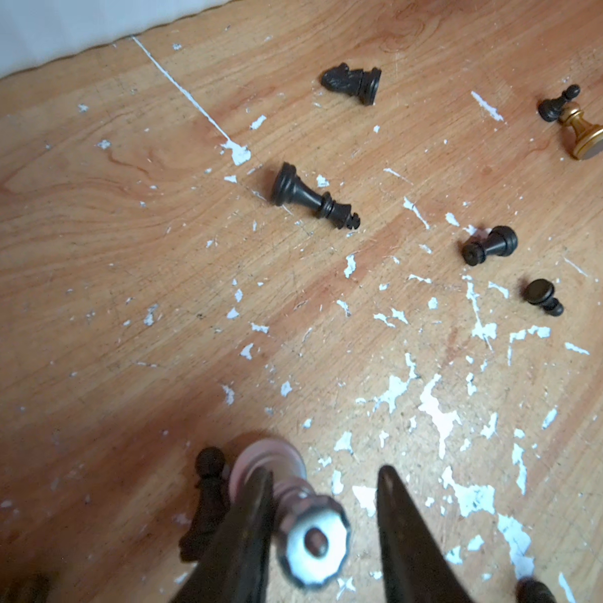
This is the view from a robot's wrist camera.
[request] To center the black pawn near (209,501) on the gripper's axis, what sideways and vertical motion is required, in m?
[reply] left: 0.042 m, then down: 0.033 m
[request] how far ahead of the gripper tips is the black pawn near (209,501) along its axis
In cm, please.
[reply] 1.6 cm
